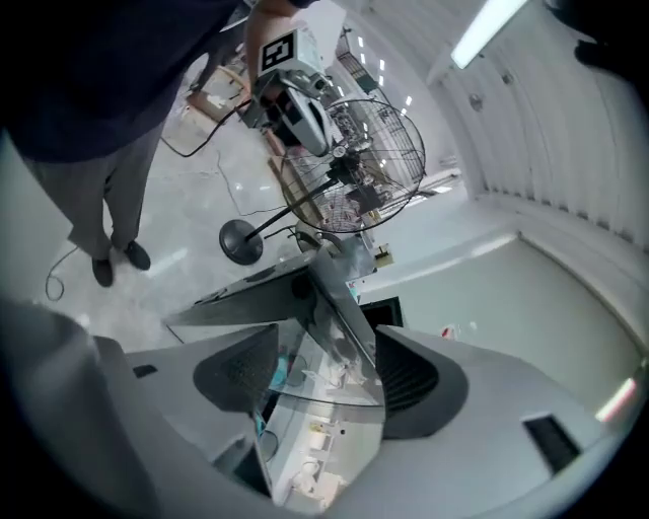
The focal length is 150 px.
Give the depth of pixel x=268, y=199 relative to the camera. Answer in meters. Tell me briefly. Close to 1.75 meters.
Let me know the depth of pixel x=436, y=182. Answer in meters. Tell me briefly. Close to 5.13 meters.
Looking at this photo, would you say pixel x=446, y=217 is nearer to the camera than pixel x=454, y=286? no
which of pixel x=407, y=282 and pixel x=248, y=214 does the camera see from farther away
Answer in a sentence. Pixel x=407, y=282 is further.
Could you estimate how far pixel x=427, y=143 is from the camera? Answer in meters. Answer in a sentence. Its depth is about 4.94 meters.
